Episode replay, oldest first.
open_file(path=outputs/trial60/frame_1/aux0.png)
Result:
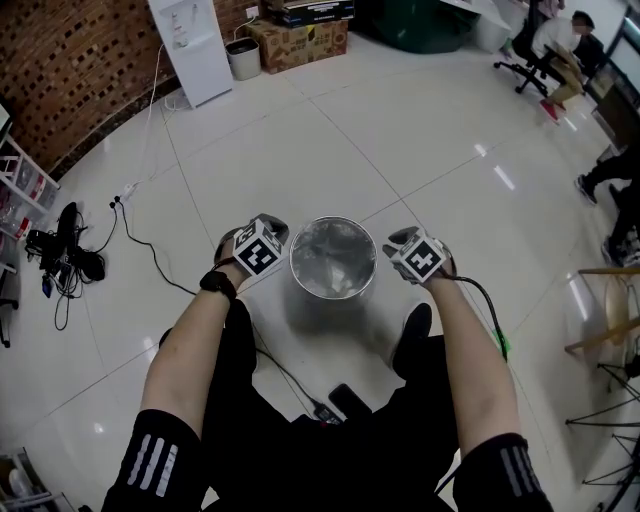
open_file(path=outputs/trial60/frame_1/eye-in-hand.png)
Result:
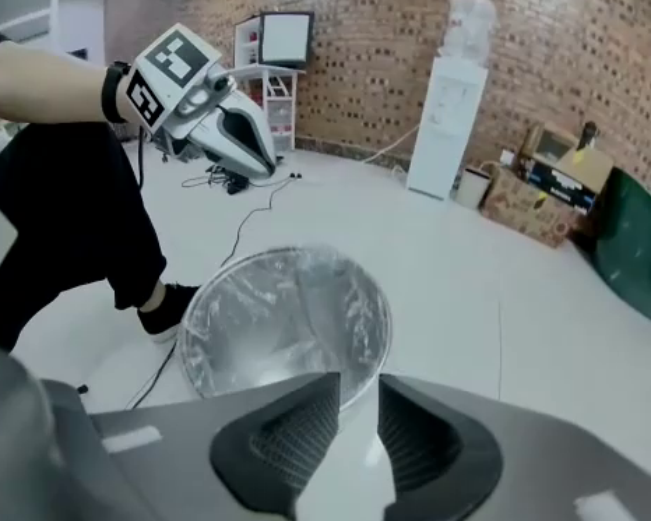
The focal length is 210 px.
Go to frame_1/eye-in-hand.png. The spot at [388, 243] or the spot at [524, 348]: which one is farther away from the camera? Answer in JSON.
{"result": "spot at [388, 243]"}
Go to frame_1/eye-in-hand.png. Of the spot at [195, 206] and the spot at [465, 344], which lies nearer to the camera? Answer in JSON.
{"result": "spot at [465, 344]"}
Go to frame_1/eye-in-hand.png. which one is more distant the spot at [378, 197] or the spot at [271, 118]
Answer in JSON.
{"result": "spot at [271, 118]"}
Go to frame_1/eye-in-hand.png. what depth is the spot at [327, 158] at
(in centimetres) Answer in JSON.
{"result_cm": 180.1}
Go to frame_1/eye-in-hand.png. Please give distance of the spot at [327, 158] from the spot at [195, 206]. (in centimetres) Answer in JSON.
{"result_cm": 119.1}
